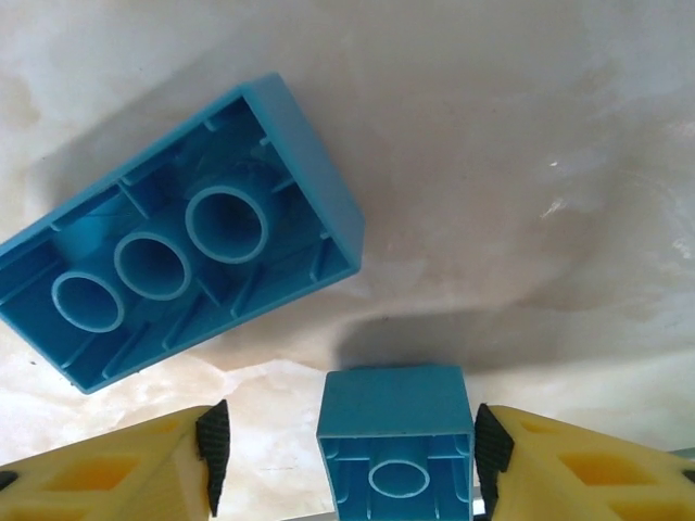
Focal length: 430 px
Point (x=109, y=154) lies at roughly 8 cm from the camera.
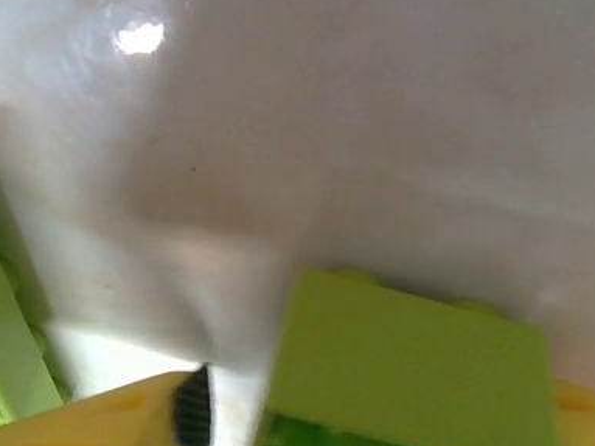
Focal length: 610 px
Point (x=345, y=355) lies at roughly 7 cm from the camera.
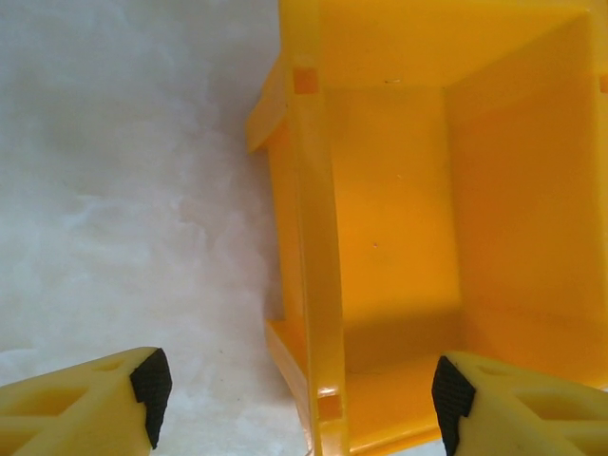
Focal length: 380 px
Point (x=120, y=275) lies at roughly 16 cm from the camera.
